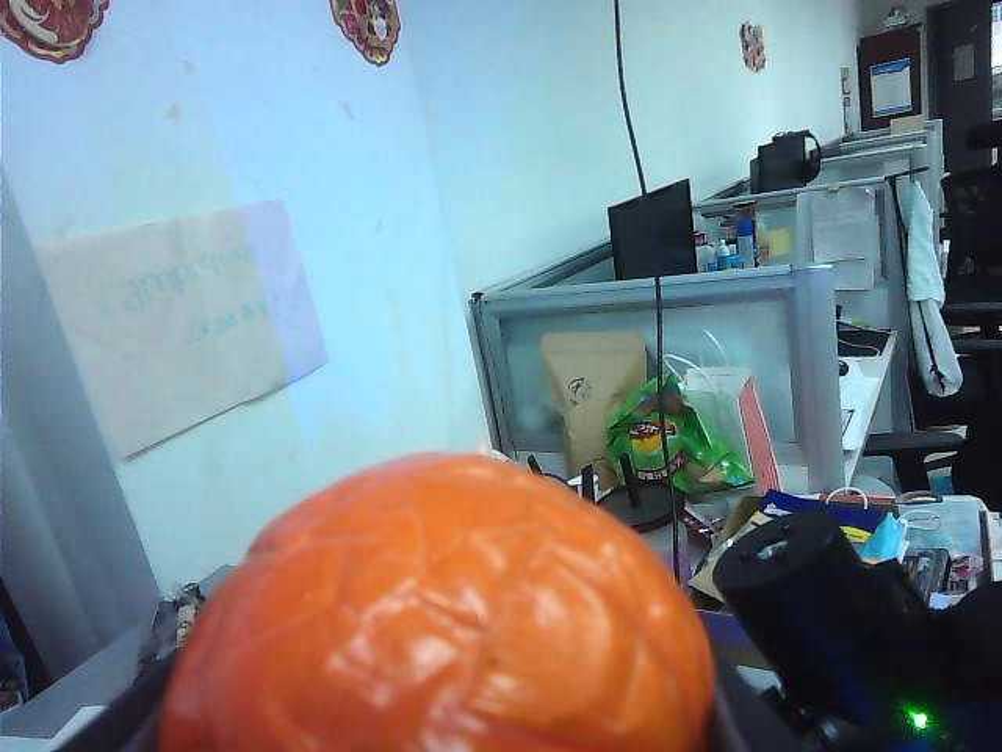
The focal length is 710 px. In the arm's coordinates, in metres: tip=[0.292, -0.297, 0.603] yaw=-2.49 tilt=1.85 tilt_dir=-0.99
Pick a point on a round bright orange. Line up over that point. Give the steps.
Round bright orange: pixel (445, 619)
Where the gripper would land: (445, 662)
Error right in the image ≈ 0.006 m
Error up in the image ≈ -0.016 m (measured in the arm's xy plane; from this camera angle, the point appears above the landing spot)
Image right, in the arm's axes = (cos(yaw), sin(yaw)) = (cos(-2.49), sin(-2.49)) = (-0.795, -0.606)
Image up, in the arm's axes = (-sin(yaw), cos(yaw)) = (0.606, -0.795)
Move = error right * image right + error up * image up = 0.006 * (-0.795, -0.606) + (-0.016) * (0.606, -0.795) = (-0.014, 0.009) m
New position = tip + move = (0.292, -0.297) + (-0.014, 0.009) = (0.278, -0.288) m
Length of the move = sqrt((-0.014)^2 + 0.009^2) = 0.017 m
Lined up before the move (within 0.02 m)? 0.017 < 0.02, so yes
